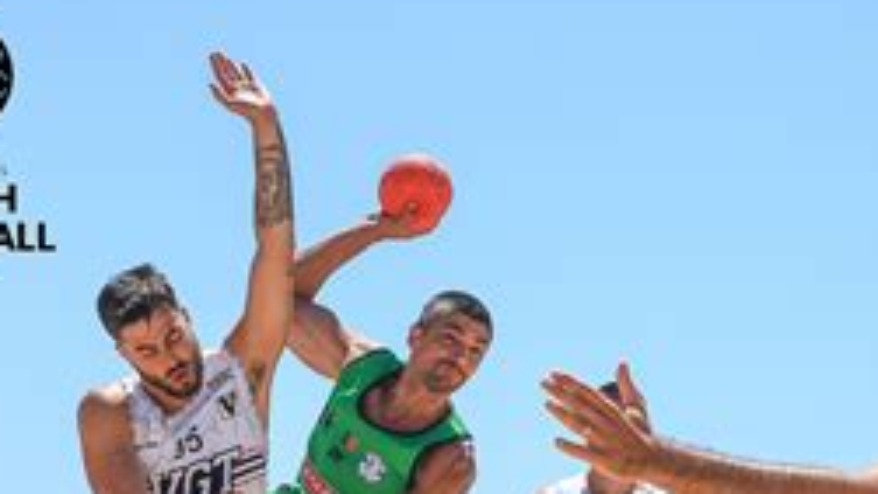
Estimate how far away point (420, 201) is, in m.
5.85
